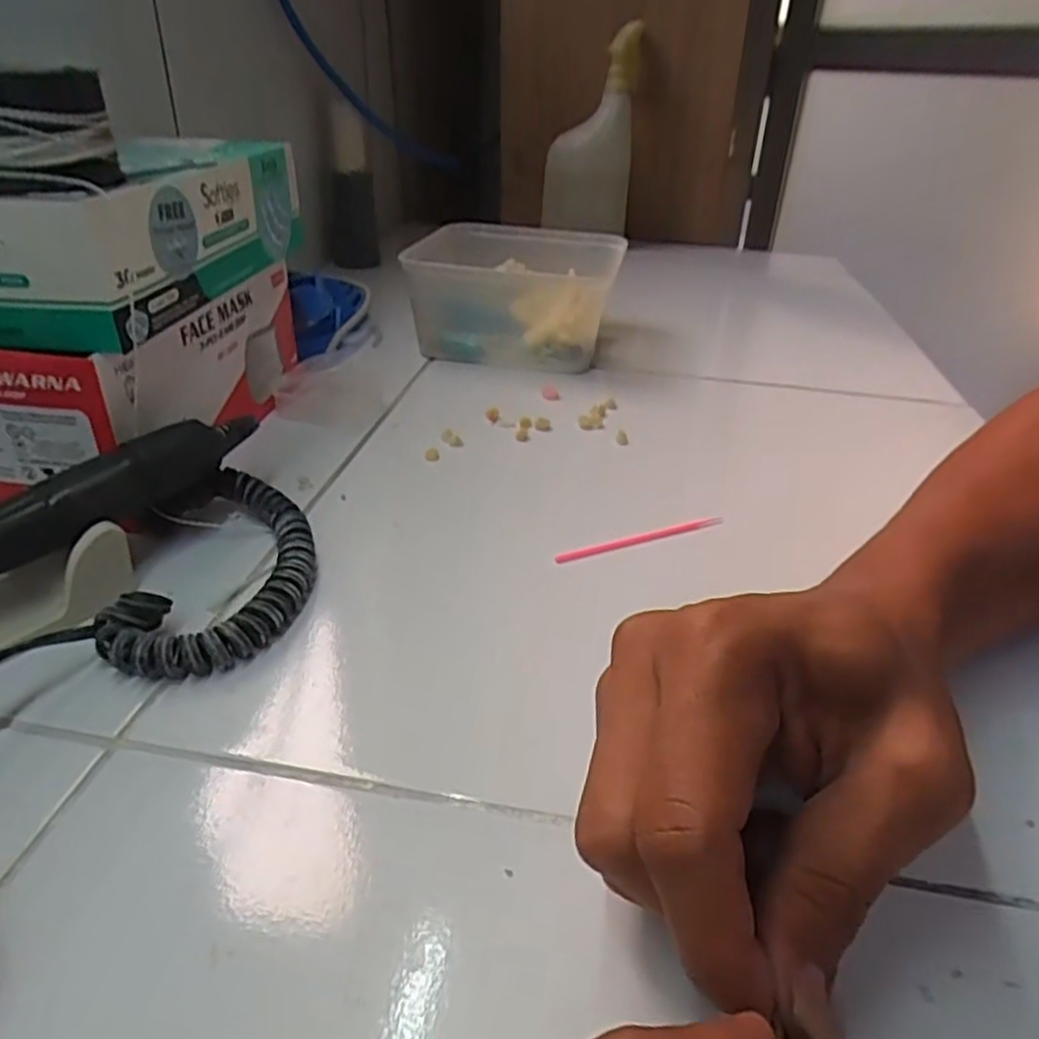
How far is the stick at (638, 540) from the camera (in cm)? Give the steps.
Endpoints: (554, 560), (720, 519)
Actual size ≈ 8.4 cm
Apparent size = √((720 − 554)² + (560 − 519)²) = 171 px
Focal length ≈ 740 px
Depth = focal length × actual size / apparent size = 740 × 8.4 / 171 = 36.4 cm
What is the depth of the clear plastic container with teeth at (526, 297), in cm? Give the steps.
Endpoints: (398, 257), (616, 277)
Actual size ≈ 18.9 cm
Apparent size = √((616 − 398)² + (277 − 257)²) = 219 px
Depth = focal length × actual size / apparent size = 740 × 18.9 / 219 = 63.9 cm
